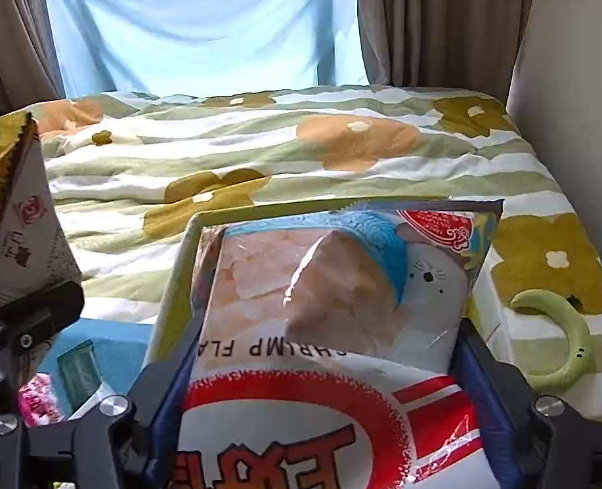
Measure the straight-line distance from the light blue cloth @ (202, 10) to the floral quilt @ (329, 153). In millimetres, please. about 823 mm
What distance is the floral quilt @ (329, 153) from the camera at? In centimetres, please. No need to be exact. about 92 cm
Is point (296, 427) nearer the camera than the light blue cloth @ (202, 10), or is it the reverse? point (296, 427)
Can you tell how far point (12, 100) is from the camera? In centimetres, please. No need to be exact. about 124 cm
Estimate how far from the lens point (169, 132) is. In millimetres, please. about 1058 mm
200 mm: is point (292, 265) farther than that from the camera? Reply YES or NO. NO
